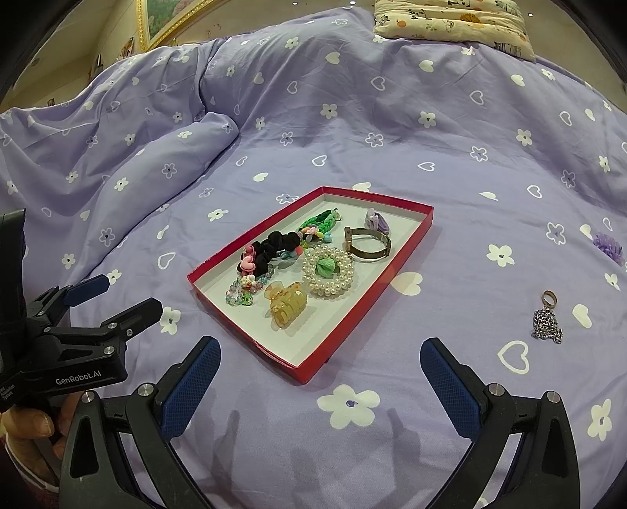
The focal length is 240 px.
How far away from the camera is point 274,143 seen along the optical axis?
0.60 meters

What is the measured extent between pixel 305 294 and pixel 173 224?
15.44 inches

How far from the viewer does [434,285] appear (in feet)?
0.78

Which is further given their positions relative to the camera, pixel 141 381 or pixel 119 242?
pixel 119 242

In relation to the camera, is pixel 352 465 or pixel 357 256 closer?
pixel 352 465

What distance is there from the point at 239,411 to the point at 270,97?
0.73 meters

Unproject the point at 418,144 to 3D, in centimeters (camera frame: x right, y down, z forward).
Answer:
(22.5, -28.1, 45.7)

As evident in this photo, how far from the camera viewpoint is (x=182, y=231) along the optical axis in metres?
0.42

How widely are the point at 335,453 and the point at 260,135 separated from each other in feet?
2.45

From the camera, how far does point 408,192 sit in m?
0.39

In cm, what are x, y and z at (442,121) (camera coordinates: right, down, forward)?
(28.2, -33.7, 42.1)

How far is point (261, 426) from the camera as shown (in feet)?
0.47

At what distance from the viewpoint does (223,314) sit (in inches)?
8.71

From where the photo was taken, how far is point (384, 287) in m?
0.24

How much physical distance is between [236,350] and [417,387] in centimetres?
16.0

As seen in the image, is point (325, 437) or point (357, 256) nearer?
point (325, 437)

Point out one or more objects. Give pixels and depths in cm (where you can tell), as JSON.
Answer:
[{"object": "silver chain", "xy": [548, 319]}, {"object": "purple flowered bedspread", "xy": [450, 156], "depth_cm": 42.1}, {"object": "red tray", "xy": [407, 250], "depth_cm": 26.6}]

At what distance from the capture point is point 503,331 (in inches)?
6.90
